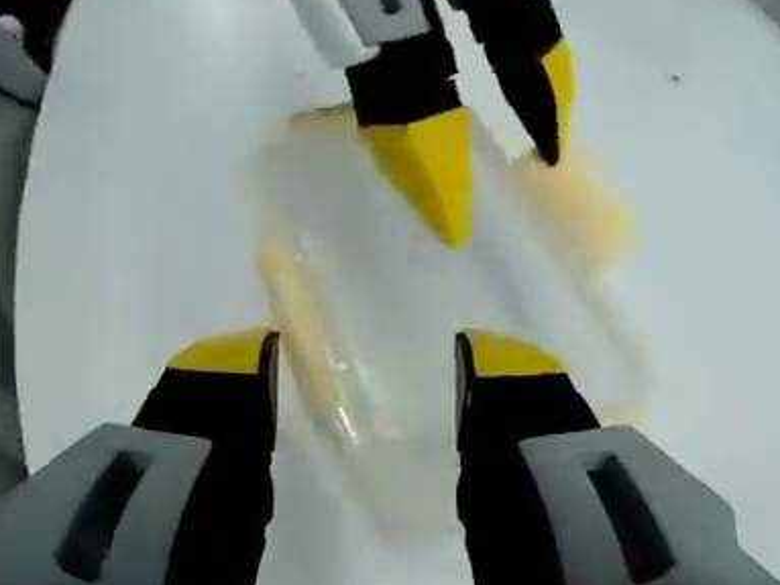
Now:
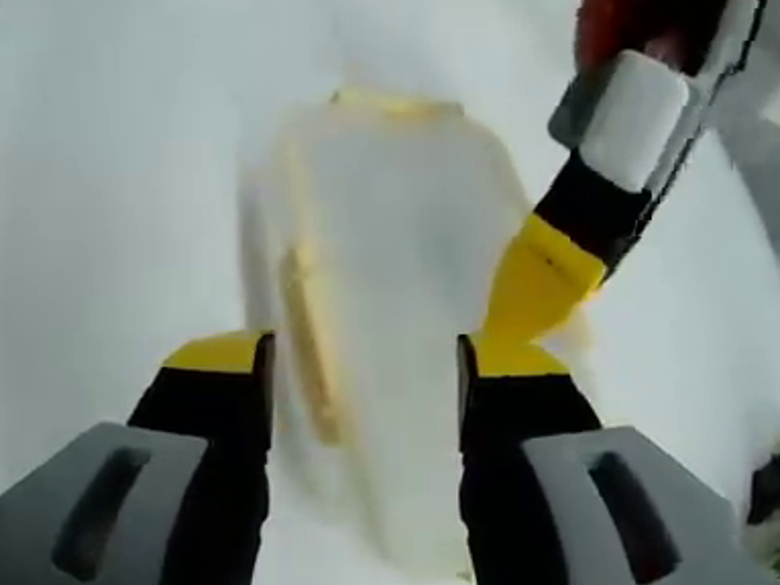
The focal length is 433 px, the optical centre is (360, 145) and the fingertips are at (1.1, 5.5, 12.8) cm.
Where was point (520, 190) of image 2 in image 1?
[498, 149]
